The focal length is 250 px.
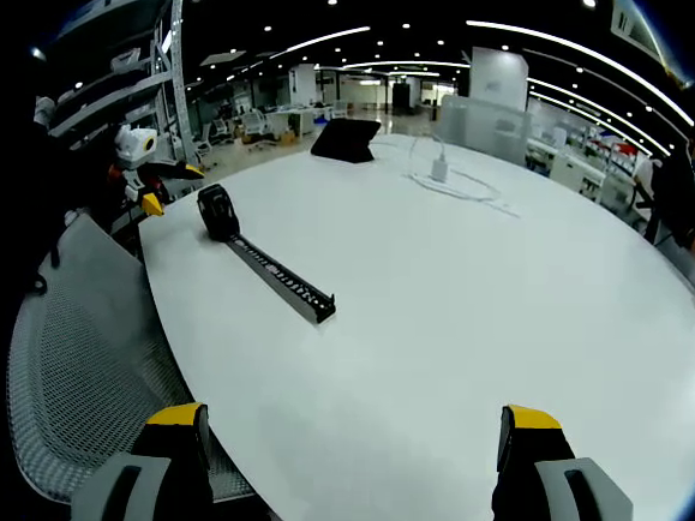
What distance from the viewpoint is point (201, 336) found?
0.231 meters

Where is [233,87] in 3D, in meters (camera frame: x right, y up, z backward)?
(-2.466, 3.812, -4.168)

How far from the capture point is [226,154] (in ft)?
11.943

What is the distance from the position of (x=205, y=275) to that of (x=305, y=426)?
0.243 meters

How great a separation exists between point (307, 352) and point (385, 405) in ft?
0.278

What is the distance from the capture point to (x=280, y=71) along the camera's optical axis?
442.8cm

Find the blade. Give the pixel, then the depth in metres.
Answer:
[282, 274], 0.299 metres

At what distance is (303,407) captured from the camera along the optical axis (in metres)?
0.176

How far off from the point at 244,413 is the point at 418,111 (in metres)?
6.138

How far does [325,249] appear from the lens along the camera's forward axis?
342 mm

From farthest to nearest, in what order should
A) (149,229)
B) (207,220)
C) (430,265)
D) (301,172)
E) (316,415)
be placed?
(301,172)
(149,229)
(207,220)
(430,265)
(316,415)

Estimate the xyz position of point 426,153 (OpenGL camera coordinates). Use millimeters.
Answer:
(256, 358, -756)

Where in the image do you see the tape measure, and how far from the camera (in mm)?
(219,210), 366 mm

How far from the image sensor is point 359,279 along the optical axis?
29.4 cm

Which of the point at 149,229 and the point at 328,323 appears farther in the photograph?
the point at 149,229

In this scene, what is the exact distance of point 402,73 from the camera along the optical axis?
184.87 inches

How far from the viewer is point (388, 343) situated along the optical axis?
0.736 ft

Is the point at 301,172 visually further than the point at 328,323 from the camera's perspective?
Yes

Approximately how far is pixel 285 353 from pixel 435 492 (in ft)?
0.577
